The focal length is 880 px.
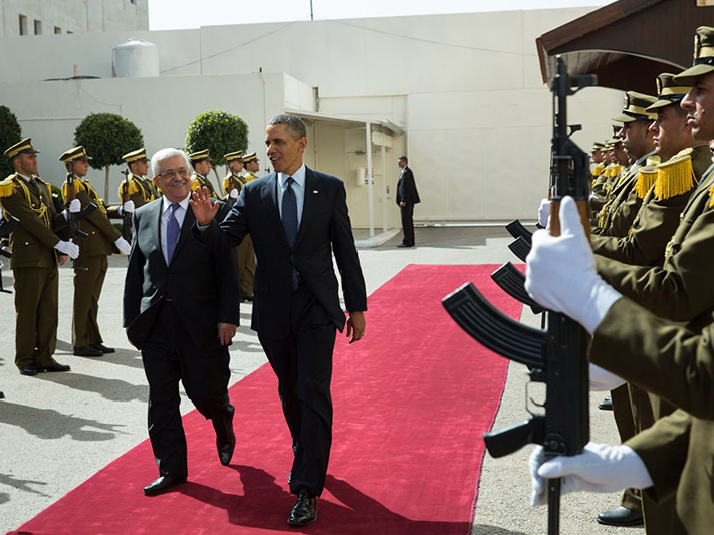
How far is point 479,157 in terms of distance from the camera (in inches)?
1116

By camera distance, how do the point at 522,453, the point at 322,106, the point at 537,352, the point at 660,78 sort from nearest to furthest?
the point at 537,352 < the point at 660,78 < the point at 522,453 < the point at 322,106

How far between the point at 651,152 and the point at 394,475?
266cm

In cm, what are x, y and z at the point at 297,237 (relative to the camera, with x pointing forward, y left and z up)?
(470, 32, 16)

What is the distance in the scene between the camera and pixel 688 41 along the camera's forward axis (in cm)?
753

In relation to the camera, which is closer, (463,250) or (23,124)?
(463,250)

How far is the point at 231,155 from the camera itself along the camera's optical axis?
48.1 feet

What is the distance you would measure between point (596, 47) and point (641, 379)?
6.97 m

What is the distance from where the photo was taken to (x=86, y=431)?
6.16m

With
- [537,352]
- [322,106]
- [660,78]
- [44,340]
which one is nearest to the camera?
[537,352]

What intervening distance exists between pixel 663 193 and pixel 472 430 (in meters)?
2.57

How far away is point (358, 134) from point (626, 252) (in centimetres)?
2309

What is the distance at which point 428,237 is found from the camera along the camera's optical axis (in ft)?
78.2

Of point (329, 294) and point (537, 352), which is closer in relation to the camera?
point (537, 352)

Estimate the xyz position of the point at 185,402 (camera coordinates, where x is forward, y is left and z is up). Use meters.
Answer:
(6.94, 1.36, -1.06)

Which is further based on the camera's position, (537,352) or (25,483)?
(25,483)

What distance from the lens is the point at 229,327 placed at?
4.93 metres

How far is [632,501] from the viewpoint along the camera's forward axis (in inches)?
170

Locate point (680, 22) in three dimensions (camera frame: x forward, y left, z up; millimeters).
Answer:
(7594, -2811, 2130)

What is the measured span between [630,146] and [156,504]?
3.69m

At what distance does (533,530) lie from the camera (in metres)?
4.18

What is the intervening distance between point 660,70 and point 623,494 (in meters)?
7.31

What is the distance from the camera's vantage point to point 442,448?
5425 millimetres
